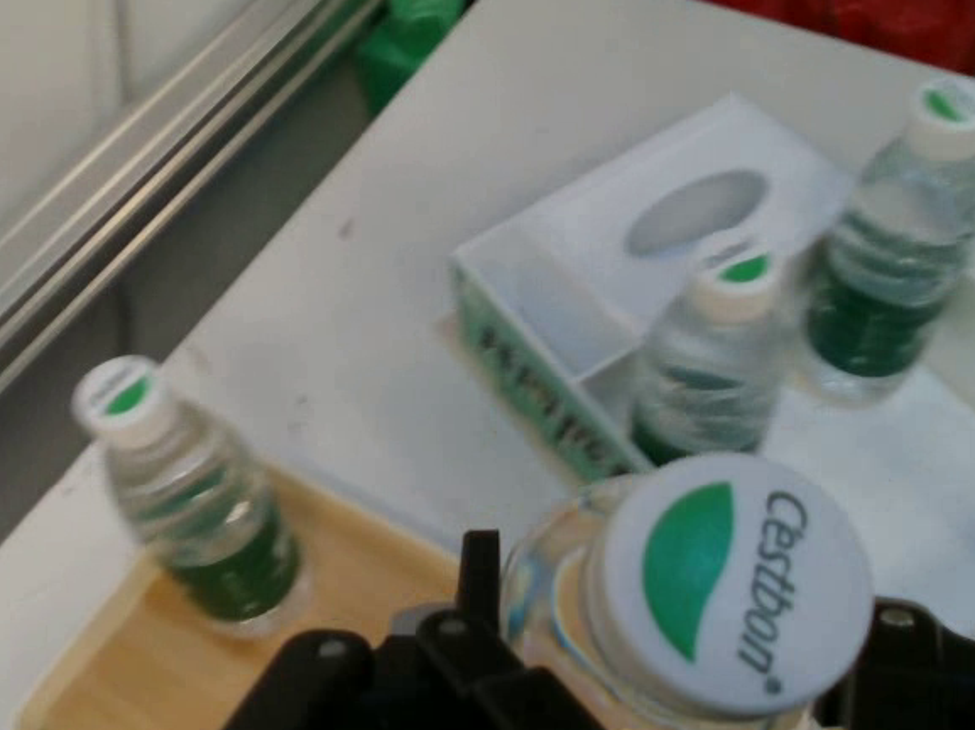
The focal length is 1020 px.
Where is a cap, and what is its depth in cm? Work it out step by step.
Location: (730, 597)
Edge pixels: (662, 704), (801, 478)
Size in the image = √((801 - 662)² + (704 - 478)²) = 265 px
Actual size ≈ 3.7 cm
Depth = focal length × actual size / size in the image = 1020 × 3.7 / 265 = 14.2 cm
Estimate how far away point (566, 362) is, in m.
0.58
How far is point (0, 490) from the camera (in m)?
0.81
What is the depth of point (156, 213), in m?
0.77
